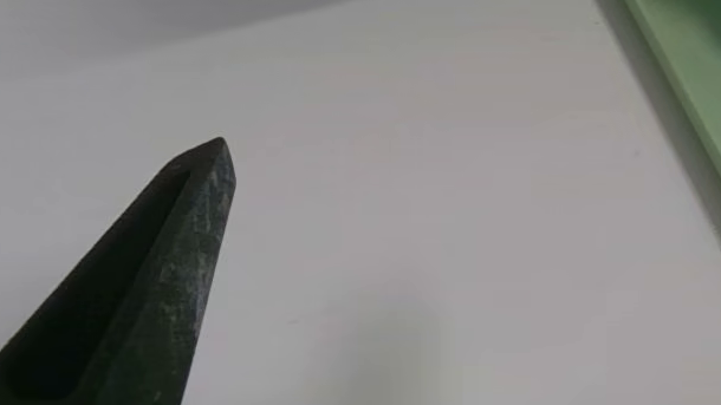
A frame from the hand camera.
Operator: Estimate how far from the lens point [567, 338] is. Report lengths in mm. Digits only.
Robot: 245
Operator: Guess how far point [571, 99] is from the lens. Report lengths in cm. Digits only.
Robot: 28.6
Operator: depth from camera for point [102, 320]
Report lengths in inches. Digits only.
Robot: 3.5
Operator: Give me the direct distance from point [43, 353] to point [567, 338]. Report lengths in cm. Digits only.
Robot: 19.3
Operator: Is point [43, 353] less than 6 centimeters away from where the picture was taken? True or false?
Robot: false
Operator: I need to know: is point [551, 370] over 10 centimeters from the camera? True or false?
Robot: true
